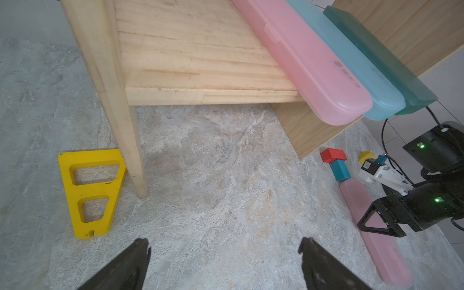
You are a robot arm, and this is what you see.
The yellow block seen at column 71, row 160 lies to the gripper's left.
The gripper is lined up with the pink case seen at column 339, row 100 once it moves 102 mm to the right and 62 mm up.
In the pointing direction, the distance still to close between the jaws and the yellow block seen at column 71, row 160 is 155 mm.
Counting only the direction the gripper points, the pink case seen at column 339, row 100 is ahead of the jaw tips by 87 mm.
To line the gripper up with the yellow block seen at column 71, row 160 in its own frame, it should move 236 mm to the left and 34 mm down.
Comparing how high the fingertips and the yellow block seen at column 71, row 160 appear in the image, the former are lower.
